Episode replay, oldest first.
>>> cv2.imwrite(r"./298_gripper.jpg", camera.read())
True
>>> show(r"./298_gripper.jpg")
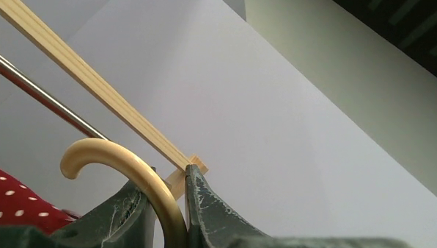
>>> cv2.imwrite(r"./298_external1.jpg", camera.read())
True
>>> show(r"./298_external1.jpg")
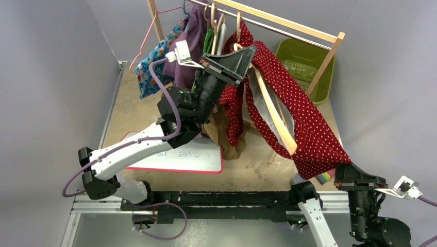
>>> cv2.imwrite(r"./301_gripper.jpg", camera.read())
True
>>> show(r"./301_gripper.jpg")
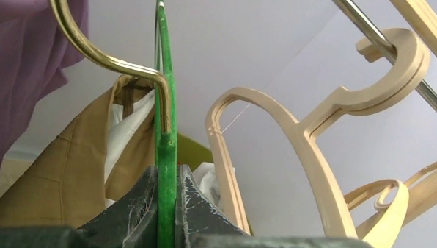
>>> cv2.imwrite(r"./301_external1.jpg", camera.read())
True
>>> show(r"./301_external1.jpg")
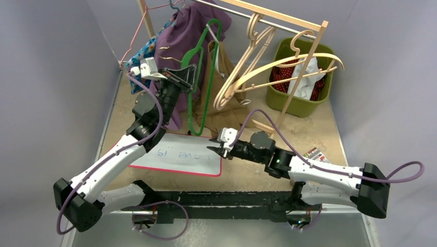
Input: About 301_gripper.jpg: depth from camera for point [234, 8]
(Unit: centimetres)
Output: 67.3
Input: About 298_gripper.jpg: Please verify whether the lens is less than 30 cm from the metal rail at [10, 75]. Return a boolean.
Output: true
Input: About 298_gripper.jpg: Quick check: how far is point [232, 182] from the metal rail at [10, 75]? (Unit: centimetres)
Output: 57.2
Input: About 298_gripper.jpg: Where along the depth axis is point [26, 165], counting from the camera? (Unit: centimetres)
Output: 72.8
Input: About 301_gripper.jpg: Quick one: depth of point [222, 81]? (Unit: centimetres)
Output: 81.7
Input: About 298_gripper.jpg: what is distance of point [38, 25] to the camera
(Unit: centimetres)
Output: 19.2
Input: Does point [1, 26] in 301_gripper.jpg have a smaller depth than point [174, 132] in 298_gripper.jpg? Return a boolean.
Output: true
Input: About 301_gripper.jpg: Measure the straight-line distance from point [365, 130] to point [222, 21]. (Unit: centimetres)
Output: 41.1
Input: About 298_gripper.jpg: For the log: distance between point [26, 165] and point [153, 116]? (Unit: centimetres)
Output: 33.7
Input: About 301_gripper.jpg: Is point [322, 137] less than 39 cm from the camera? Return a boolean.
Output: false
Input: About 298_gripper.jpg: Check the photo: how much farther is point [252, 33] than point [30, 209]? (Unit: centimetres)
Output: 61.6
